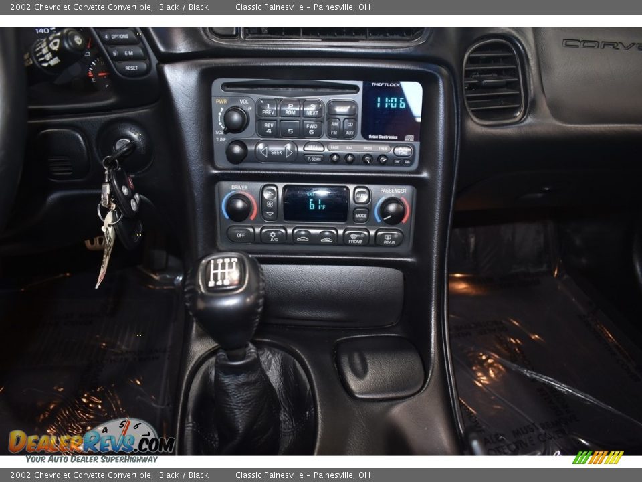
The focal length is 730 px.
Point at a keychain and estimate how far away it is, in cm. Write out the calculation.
Position in the image: (118, 207)
Edge pixels: (97, 287), (125, 144)
Size in pixels = √((125 − 97)² + (287 − 144)²) = 146 px
Physical size ≈ 14.1 cm
Distance = focal length × physical size ÷ size in pixels = 730 × 14.1 ÷ 146 = 70.5 cm
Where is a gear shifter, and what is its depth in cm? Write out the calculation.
Position in the image: (241, 369)
Edge pixels: (215, 254), (261, 453)
Size in pixels = √((261 − 215)² + (453 − 254)²) = 204 px
Physical size ≈ 18.0 cm
Distance = focal length × physical size ÷ size in pixels = 730 × 18.0 ÷ 204 = 64.4 cm
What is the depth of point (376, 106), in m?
0.705
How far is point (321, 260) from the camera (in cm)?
75.4
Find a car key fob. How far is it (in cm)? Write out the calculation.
Position in the image: (124, 192)
Edge pixels: (115, 167), (133, 217)
Size in pixels = √((133 − 115)² + (217 − 167)²) = 53 px
Physical size ≈ 5.1 cm
Distance = focal length × physical size ÷ size in pixels = 730 × 5.1 ÷ 53 = 70.2 cm
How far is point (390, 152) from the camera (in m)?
0.716
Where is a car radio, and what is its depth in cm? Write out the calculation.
Position in the image: (316, 124)
Edge pixels: (214, 122), (418, 126)
Size in pixels = √((418 − 214)² + (126 − 122)²) = 204 px
Physical size ≈ 19.8 cm
Distance = focal length × physical size ÷ size in pixels = 730 × 19.8 ÷ 204 = 70.9 cm
